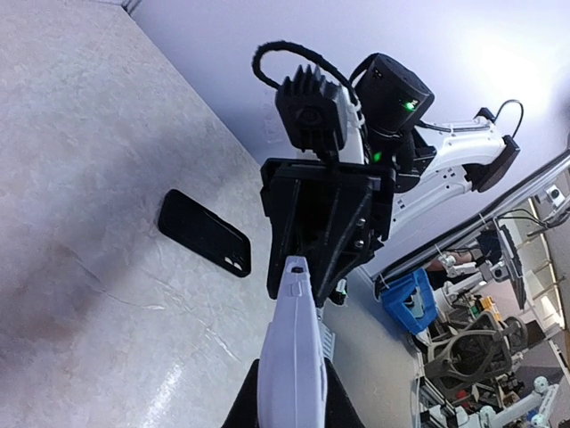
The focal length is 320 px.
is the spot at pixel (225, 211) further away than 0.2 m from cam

Yes.

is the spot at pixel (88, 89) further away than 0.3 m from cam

Yes.

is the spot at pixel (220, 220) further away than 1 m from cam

No.

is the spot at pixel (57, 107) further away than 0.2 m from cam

Yes.

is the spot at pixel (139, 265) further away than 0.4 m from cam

No.

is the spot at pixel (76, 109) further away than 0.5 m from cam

No.

